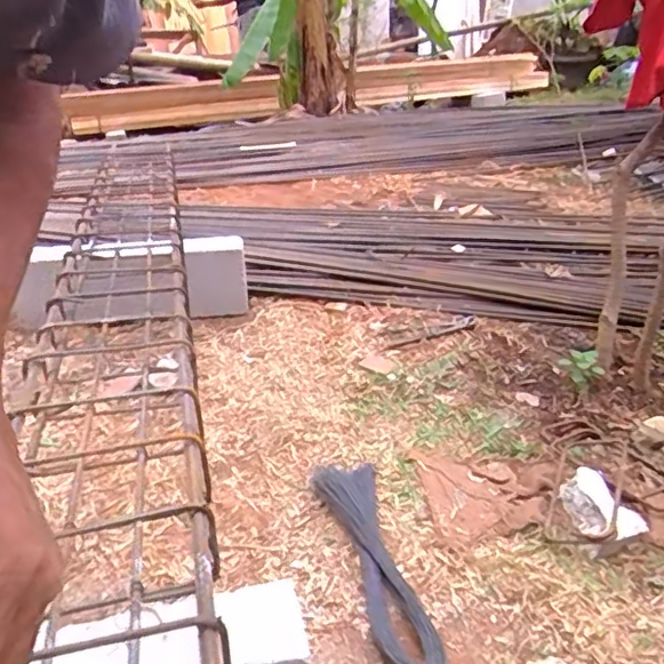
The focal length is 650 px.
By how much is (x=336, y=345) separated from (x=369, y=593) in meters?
0.73

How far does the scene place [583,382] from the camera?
1.41 m

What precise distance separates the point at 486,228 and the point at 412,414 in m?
1.02

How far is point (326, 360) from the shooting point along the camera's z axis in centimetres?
154.8

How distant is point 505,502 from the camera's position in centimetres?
109.6

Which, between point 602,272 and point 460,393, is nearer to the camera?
point 460,393

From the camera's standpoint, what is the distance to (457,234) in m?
2.11

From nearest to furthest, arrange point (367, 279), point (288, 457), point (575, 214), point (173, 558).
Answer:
point (173, 558) < point (288, 457) < point (367, 279) < point (575, 214)

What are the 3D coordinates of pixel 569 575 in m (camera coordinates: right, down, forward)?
(0.347, 0.354, 0.960)

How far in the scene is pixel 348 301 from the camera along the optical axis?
1.77m

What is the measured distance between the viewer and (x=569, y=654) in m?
0.86

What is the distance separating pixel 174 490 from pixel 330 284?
32.39 inches

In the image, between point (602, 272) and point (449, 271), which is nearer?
point (602, 272)

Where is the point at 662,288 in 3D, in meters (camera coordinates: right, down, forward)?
(0.761, -0.100, 1.479)

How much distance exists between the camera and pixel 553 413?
132.8 cm

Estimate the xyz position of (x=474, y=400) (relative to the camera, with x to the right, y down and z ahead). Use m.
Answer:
(0.300, 0.143, 1.368)

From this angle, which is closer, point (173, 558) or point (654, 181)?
point (173, 558)

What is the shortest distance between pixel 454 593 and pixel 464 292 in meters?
1.00

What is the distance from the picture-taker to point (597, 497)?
1.04 metres

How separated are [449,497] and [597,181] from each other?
5.614ft

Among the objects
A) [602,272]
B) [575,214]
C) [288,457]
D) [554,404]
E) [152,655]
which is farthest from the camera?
[575,214]

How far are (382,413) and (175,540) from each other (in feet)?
1.61

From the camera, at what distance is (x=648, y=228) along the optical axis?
6.958 feet
